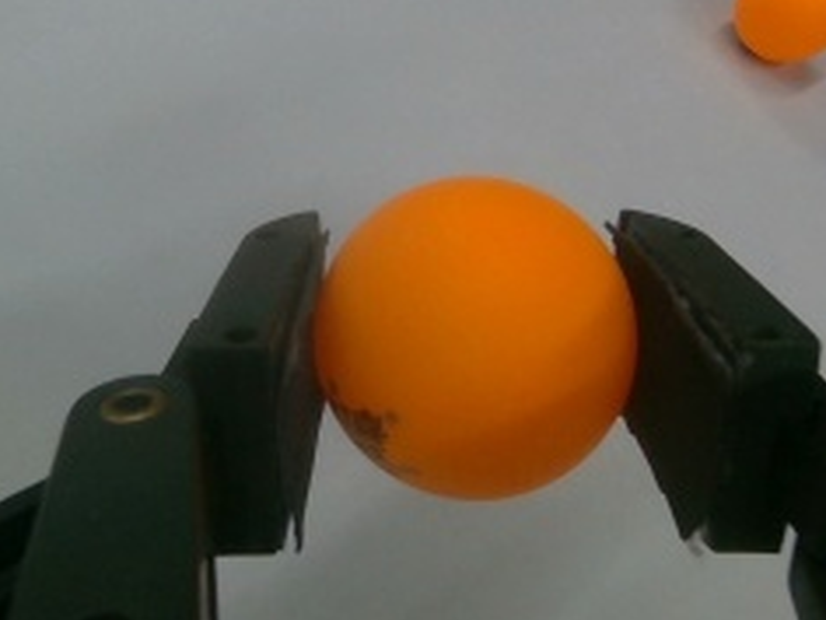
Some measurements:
(1) Hey, how wide's the orange ball at x=474, y=327? [mm] Roughly is fine.
Solution: Approximately 36 millimeters
